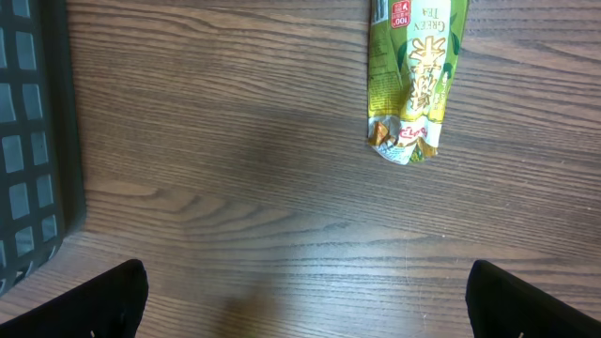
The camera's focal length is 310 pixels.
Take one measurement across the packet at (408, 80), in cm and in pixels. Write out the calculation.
Physical size ≈ 6.4 cm
Opposite edges: (367, 79), (452, 83)
Size in the image = √((452 − 367)² + (83 − 79)²) = 85 px
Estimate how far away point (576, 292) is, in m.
0.262
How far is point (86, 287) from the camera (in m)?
0.075
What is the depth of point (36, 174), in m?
0.247
